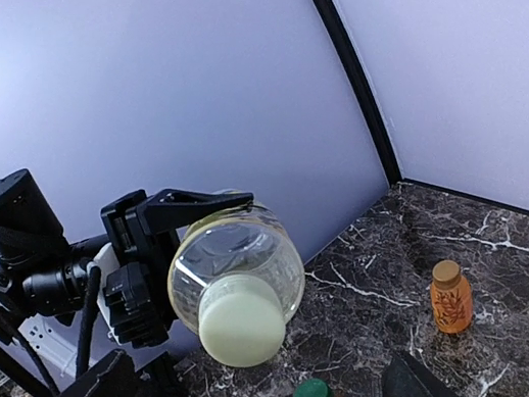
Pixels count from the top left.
closer object to fingertips the bottle at column 450, row 296 vs the cap at column 313, row 395 ... The cap.
